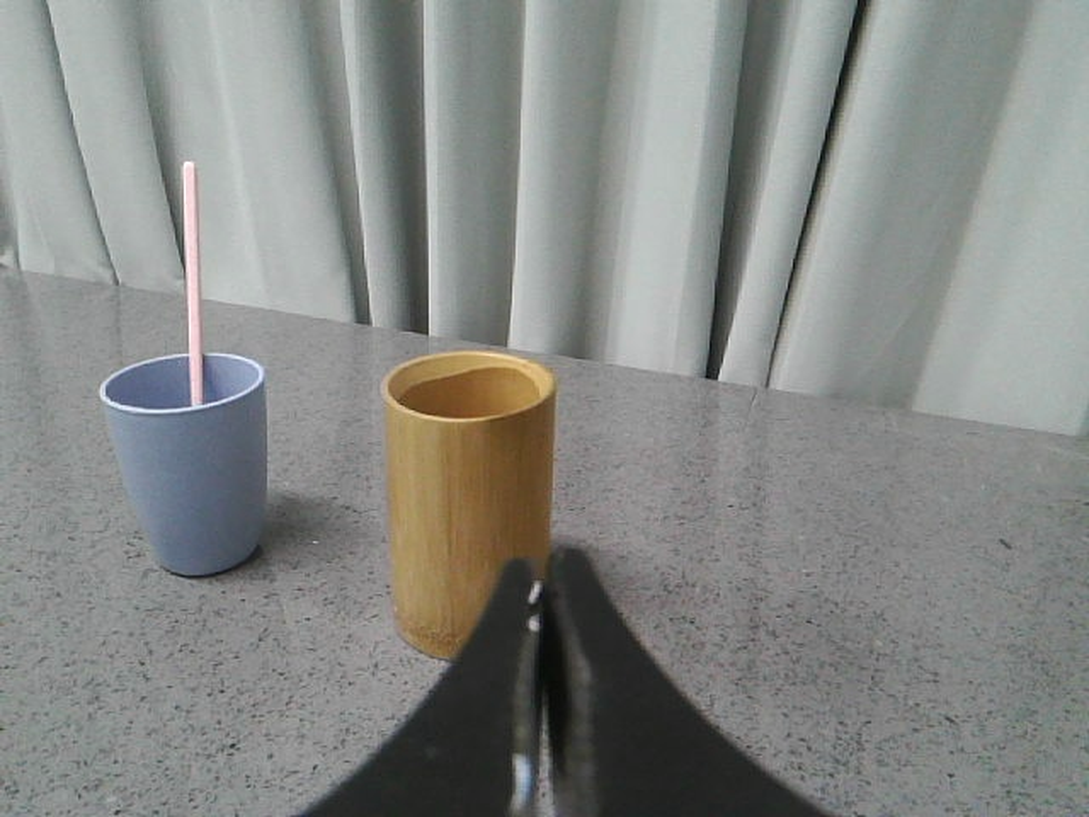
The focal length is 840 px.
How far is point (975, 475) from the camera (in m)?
0.591
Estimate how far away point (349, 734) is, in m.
0.359
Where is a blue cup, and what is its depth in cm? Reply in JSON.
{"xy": [194, 460], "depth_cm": 41.6}
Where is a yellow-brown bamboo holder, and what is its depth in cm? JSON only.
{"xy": [478, 514], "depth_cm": 36.5}
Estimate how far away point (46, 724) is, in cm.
35.9
